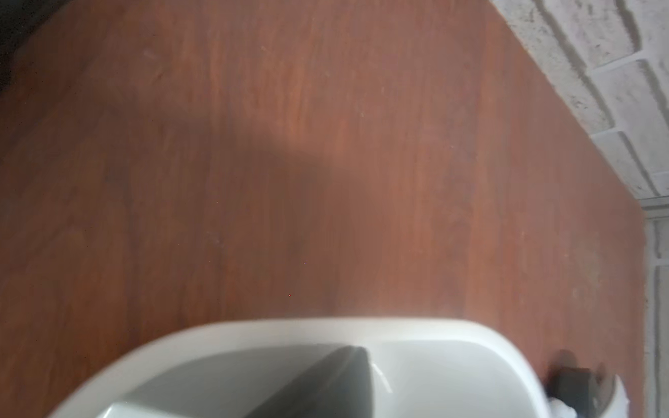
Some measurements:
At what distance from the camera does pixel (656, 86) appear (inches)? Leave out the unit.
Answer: 18.8
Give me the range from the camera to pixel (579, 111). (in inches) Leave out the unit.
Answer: 20.5
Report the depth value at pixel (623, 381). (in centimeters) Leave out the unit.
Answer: 55.2
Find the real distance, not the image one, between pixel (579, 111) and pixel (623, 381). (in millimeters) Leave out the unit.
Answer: 371
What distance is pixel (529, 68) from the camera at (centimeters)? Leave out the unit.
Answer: 40.3
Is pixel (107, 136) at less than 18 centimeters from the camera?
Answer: Yes.
